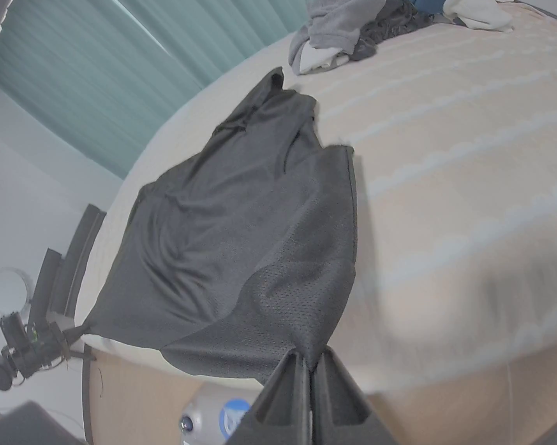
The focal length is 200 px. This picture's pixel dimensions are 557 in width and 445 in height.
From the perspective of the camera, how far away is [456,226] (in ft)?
0.347

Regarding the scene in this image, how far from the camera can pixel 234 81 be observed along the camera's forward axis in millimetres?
741

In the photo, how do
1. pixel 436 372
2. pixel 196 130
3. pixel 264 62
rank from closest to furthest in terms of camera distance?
pixel 436 372
pixel 196 130
pixel 264 62

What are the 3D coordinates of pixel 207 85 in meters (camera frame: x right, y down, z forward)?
(-0.597, -1.110, 1.458)

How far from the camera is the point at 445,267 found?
0.099 meters

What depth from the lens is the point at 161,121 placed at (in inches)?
66.75

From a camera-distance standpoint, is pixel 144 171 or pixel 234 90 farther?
pixel 144 171

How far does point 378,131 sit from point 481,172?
4.28 inches

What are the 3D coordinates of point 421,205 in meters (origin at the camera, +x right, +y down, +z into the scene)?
(0.105, -0.015, 0.128)

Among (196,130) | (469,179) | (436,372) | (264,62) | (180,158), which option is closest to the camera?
(436,372)

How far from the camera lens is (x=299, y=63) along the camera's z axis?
0.362 m

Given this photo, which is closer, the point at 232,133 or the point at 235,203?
the point at 235,203

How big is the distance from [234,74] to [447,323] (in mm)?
1150

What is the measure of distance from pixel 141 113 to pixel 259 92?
6.415 ft

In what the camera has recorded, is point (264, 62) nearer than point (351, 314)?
No

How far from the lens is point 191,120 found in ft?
2.439

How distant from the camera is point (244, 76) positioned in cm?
69.6

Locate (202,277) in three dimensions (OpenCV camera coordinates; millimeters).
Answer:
(-84, 59, 210)

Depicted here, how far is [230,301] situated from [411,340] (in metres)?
0.152

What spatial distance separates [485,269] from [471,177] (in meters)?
0.074

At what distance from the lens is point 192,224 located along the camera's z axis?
28.7cm

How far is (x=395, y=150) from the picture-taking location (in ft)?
0.538
